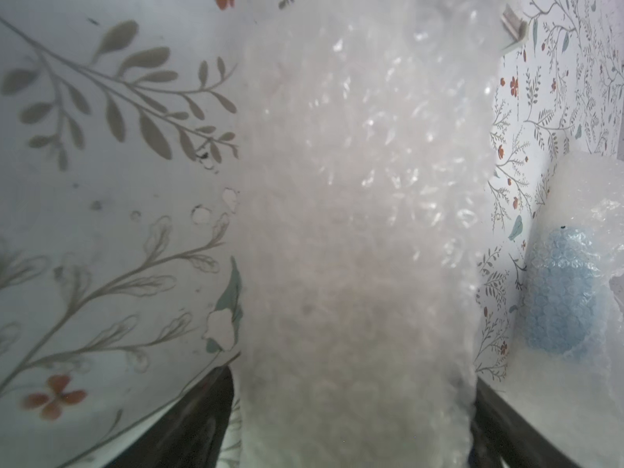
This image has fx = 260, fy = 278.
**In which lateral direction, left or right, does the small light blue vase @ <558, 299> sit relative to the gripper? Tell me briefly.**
Right, as far as I can tell.

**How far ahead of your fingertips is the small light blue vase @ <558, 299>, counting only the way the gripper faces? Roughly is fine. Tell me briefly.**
14 centimetres more.

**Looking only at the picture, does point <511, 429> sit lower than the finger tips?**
Yes.

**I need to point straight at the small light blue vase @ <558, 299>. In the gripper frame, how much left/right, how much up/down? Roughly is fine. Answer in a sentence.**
Move the gripper 20 centimetres right and 8 centimetres down.

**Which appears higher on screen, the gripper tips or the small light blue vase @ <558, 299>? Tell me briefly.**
The small light blue vase @ <558, 299> is higher in the photo.

